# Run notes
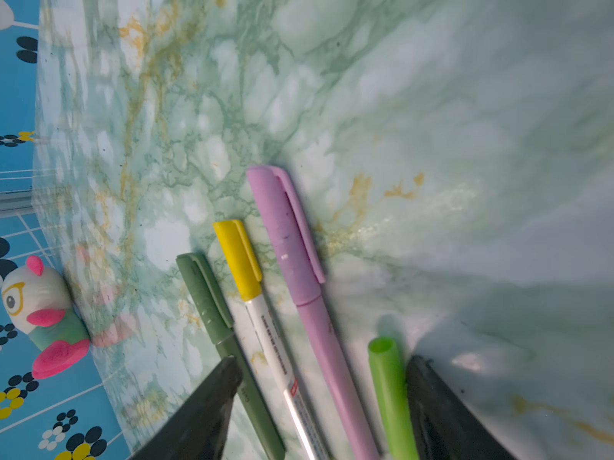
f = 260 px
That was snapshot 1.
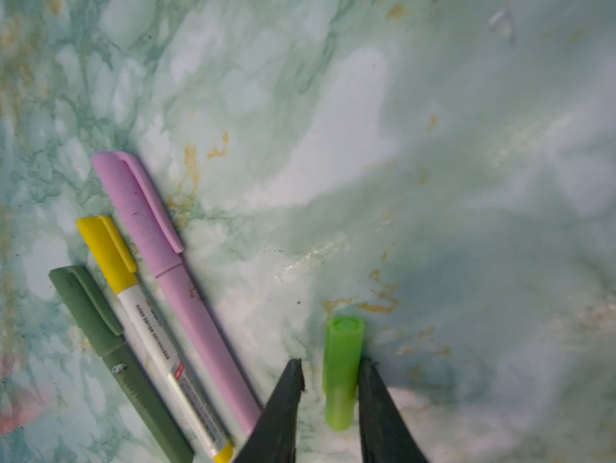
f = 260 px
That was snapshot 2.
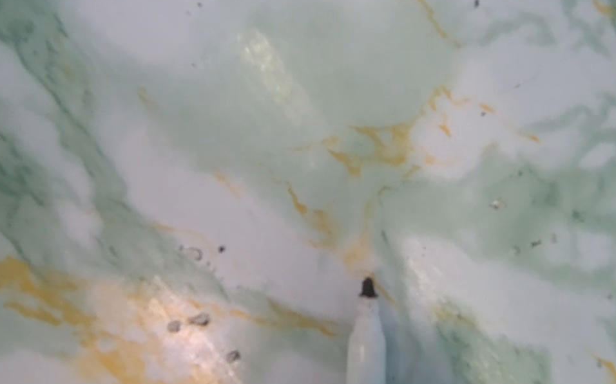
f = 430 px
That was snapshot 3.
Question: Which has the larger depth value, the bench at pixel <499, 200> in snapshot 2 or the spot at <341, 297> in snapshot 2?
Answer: spot at <341, 297> in snapshot 2

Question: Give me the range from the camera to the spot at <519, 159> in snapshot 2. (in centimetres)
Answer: 5.9

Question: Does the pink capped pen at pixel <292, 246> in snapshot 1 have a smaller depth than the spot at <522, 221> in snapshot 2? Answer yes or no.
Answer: no

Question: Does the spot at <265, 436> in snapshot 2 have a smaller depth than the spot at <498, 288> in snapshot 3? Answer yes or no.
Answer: yes

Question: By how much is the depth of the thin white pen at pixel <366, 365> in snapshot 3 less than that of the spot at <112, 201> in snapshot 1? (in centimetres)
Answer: 16.6

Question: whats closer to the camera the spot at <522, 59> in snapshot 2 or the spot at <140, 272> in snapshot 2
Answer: spot at <522, 59> in snapshot 2

